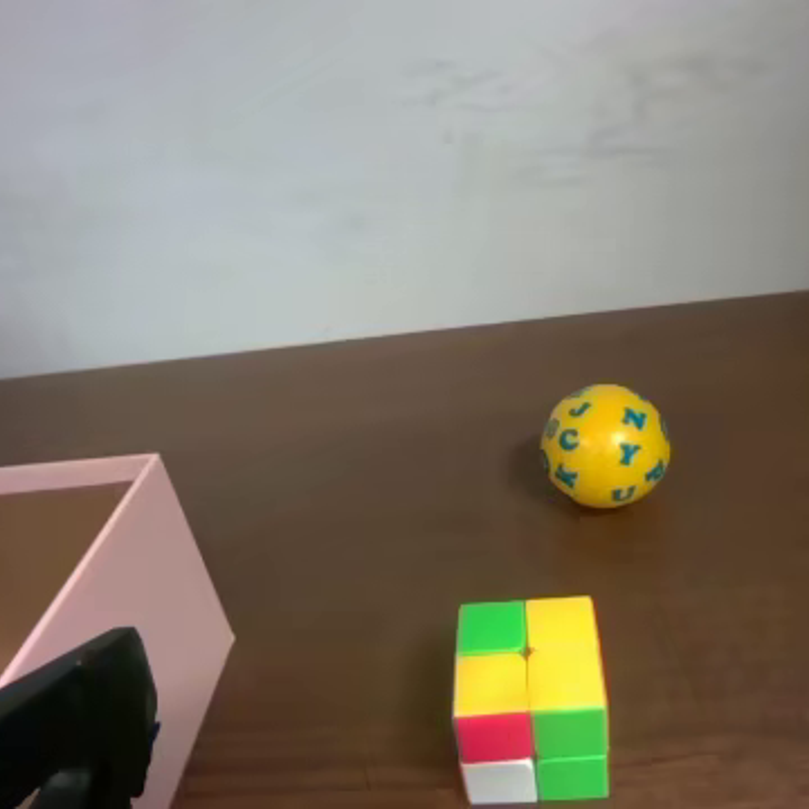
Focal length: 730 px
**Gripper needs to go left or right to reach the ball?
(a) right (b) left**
a

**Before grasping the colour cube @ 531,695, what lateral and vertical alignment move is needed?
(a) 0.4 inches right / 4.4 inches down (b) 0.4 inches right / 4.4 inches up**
a

